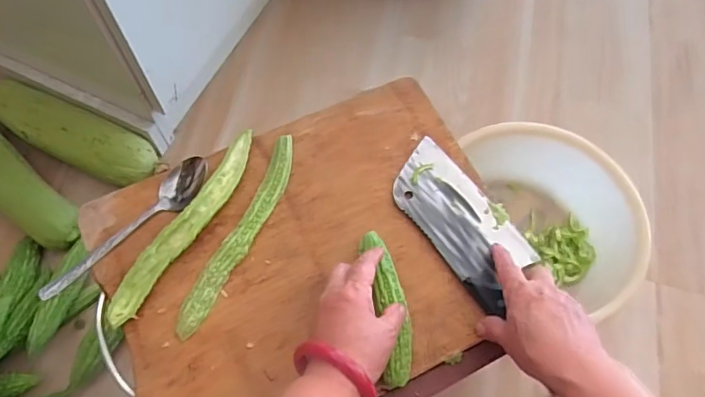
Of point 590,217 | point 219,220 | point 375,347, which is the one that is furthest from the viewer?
point 590,217

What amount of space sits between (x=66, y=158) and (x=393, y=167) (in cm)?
49.7

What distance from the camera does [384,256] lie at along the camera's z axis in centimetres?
49.8

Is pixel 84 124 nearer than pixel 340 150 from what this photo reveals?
No

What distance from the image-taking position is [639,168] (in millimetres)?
840

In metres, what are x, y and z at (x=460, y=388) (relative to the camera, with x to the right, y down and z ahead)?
(0.143, 0.251, 0.693)

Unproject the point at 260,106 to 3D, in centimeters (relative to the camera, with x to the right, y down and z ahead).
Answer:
(-15.2, -15.2, 86.4)

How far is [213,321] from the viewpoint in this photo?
0.495 m

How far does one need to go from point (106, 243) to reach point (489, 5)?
0.777 metres

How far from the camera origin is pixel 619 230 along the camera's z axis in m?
0.716

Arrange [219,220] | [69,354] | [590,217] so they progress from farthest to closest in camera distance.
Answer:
[590,217] > [69,354] > [219,220]

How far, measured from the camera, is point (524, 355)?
411 mm

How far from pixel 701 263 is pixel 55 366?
3.003 feet

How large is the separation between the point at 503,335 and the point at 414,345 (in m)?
0.083

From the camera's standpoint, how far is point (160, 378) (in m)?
0.471

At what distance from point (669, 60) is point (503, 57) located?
29.7cm

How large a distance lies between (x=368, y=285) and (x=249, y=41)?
1.991 feet

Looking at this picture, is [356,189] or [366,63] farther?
[366,63]

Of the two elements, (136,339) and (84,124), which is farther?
(84,124)

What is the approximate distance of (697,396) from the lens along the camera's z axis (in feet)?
2.303

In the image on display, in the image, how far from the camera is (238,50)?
2.940 ft

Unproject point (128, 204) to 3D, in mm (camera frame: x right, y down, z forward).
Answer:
(-229, 6, 538)

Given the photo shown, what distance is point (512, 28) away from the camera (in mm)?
939
